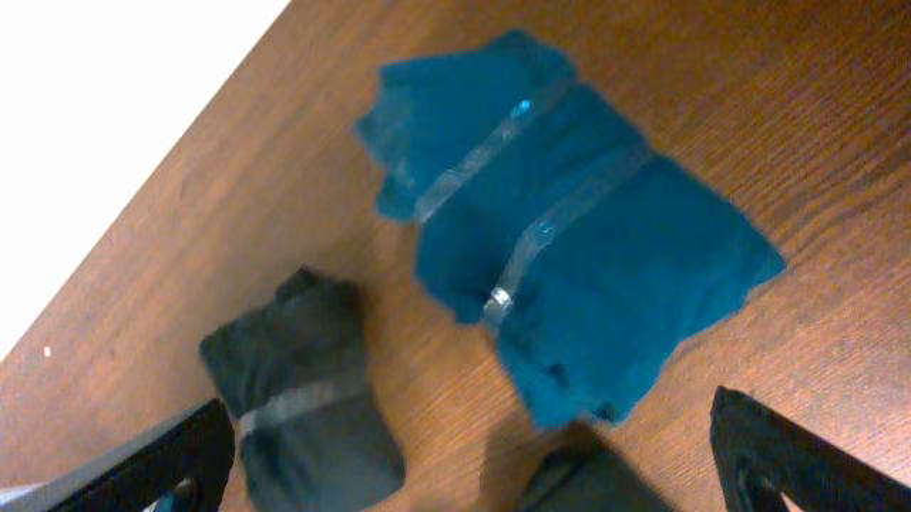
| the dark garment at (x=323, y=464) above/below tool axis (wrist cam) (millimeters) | 164 down |
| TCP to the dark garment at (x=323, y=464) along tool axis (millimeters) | 131 |
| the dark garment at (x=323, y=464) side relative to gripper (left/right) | left |
